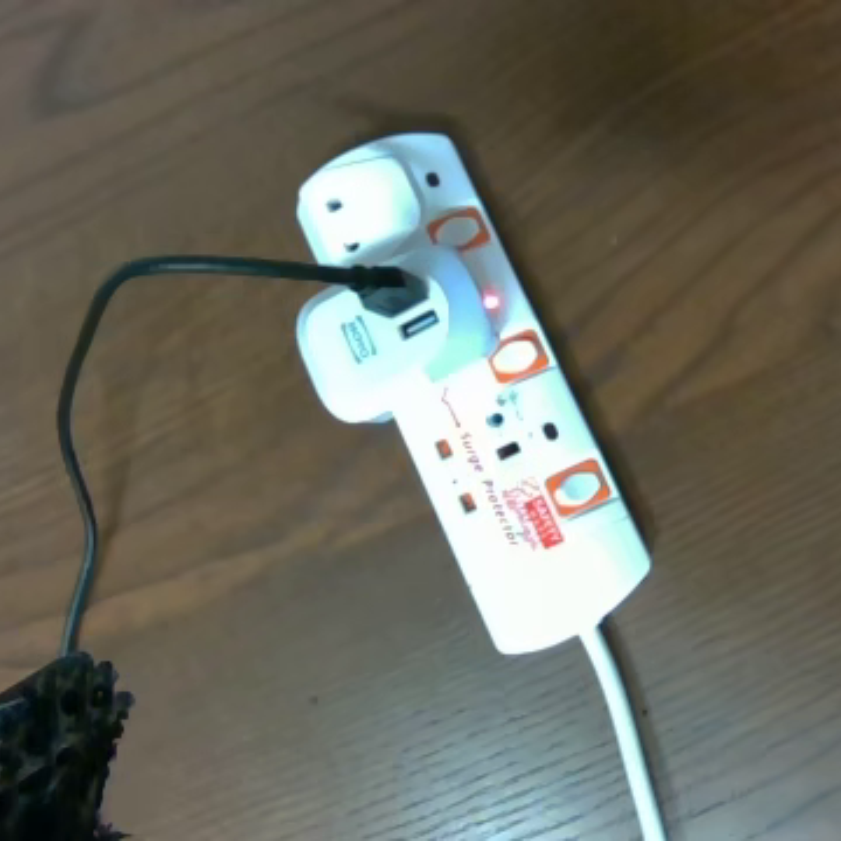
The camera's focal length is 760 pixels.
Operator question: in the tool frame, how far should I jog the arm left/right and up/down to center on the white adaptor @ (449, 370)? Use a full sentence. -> Aligning the claw with the white adaptor @ (449, 370) in the end effector's frame takes 0.5 cm to the left and 2.3 cm down.
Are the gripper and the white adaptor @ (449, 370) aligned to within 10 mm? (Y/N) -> N.
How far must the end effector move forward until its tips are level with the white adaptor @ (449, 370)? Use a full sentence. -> The fingertips would draw level with the white adaptor @ (449, 370) after a forward move of 17.4 cm.
